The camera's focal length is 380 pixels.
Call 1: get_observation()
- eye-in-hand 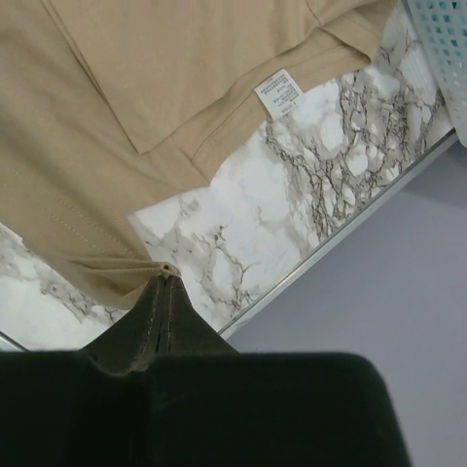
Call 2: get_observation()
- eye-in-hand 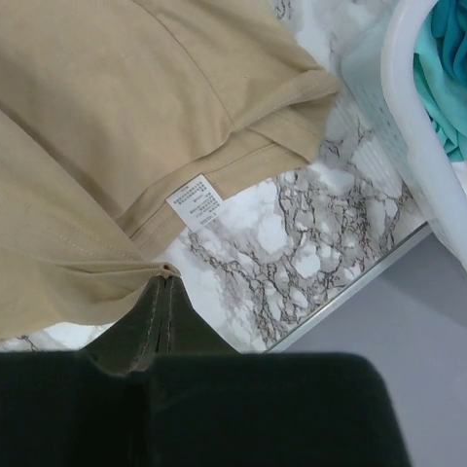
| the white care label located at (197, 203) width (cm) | 3.1 |
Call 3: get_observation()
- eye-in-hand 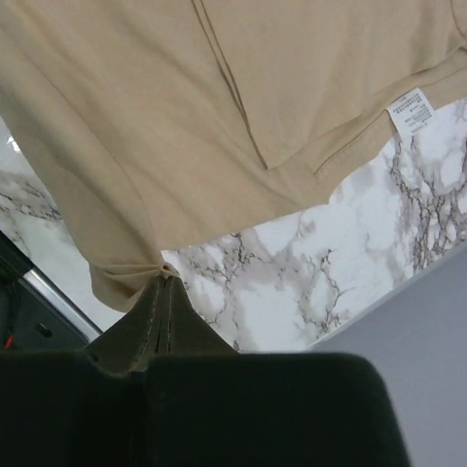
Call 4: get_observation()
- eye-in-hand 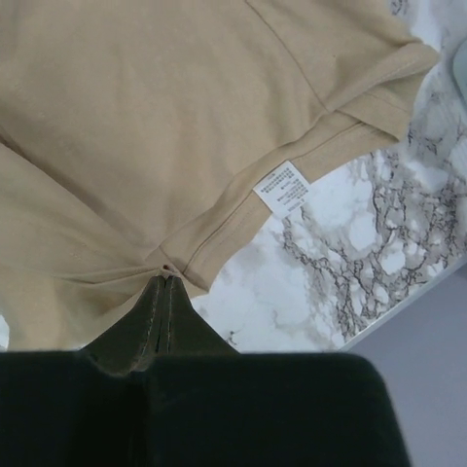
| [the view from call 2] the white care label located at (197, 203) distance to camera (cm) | 26.4 |
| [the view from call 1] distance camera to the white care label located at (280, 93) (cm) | 30.1 |
